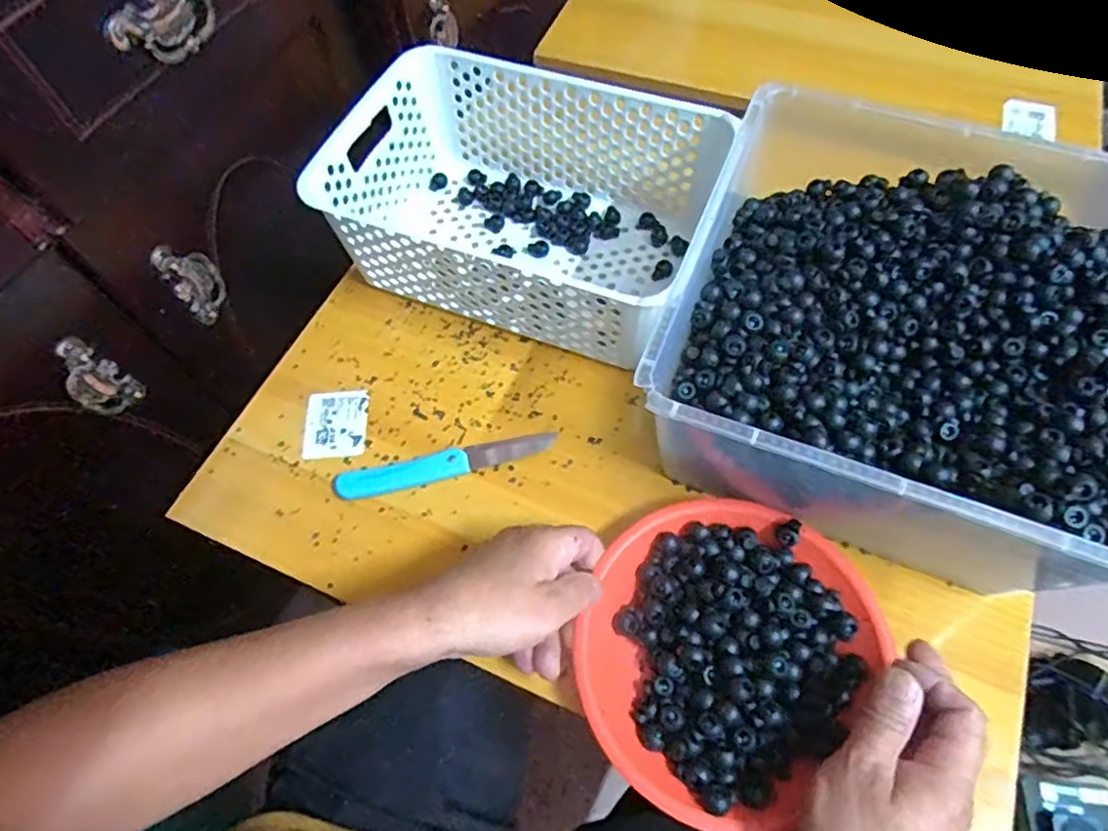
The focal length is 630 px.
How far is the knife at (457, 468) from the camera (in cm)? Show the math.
Edge pixels: (333, 491), (556, 439)
Actual size across the line of sight ~ 17.8 cm
Size in the image = sqrt((556 - 333)**2 + (491 - 439)**2) = 229 px
Depth = focal length * actual size / size in the image = 630 * 17.8 / 229 = 49.0 cm
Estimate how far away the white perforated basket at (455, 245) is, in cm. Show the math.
Edge pixels: (320, 145), (680, 265)
Actual size across the line of sight ~ 32.8 cm
Size in the image = sqrt((680 - 320)**2 + (265 - 145)**2) = 379 px
Depth = focal length * actual size / size in the image = 630 * 32.8 / 379 = 54.5 cm
